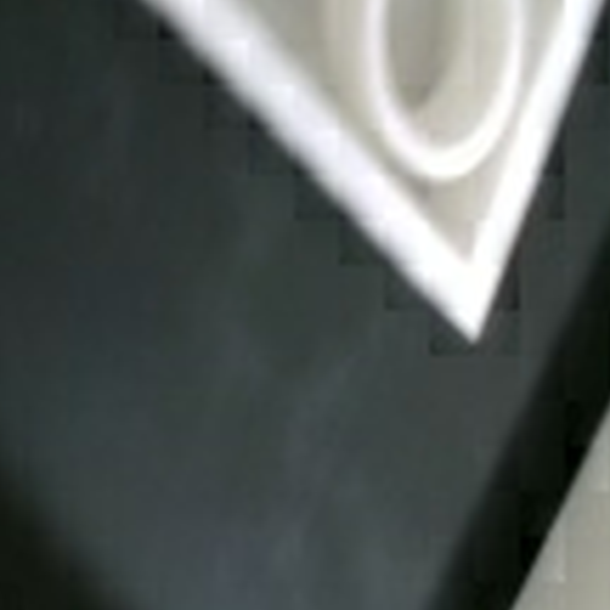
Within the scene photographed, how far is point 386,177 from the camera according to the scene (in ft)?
0.540

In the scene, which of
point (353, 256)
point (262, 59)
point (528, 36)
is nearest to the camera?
point (262, 59)

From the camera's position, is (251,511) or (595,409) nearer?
(251,511)

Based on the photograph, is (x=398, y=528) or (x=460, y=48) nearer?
(x=460, y=48)

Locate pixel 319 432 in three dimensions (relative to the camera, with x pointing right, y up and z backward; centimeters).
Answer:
(0.3, -1.6, -20.3)

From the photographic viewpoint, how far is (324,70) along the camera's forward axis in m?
0.188

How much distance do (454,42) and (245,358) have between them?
0.191 ft

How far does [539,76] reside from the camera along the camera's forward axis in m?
0.171

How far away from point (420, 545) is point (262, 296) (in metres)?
0.054

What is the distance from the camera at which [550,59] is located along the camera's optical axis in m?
0.170

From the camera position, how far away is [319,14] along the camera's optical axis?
0.615 feet

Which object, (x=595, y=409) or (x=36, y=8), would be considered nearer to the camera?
(x=36, y=8)

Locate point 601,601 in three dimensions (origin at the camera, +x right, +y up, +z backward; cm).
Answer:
(6.7, -3.8, -20.5)

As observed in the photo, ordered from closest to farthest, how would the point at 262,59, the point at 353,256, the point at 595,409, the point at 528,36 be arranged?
the point at 262,59
the point at 528,36
the point at 353,256
the point at 595,409

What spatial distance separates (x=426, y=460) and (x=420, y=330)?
0.060ft

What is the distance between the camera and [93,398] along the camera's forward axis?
0.187 metres

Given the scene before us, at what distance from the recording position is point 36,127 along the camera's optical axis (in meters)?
0.176

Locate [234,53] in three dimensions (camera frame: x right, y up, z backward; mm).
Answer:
(-12, 25, -155)

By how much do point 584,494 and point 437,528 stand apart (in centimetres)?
3.6

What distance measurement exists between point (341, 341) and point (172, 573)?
0.048 m

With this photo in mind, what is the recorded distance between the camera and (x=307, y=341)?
0.199 metres

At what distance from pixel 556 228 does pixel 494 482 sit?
1.45 inches

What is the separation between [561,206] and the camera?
21.1cm
